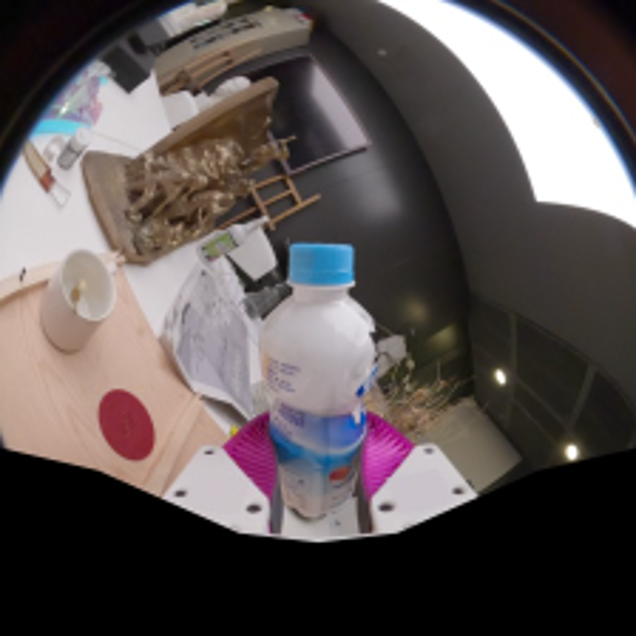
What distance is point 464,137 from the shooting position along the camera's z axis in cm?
137.2

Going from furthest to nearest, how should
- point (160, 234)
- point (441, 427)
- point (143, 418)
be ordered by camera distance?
point (441, 427), point (160, 234), point (143, 418)

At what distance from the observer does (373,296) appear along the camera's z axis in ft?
8.54

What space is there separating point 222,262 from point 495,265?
2418mm

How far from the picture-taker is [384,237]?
2403mm

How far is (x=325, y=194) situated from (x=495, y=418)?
4.04 metres

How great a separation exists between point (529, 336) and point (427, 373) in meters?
1.72

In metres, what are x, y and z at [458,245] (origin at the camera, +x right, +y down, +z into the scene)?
(1.644, -0.841, 2.518)

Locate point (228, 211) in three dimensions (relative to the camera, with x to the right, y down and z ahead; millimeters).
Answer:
(-874, -1010, 2121)

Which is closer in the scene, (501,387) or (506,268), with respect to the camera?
(506,268)

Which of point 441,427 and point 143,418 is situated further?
point 441,427

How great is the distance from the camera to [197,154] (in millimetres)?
407

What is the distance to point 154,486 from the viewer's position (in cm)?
17.7

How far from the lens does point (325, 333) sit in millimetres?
93

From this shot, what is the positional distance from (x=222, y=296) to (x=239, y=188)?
0.34 meters

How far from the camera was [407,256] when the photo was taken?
98.39 inches

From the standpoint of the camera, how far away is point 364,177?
2168 millimetres
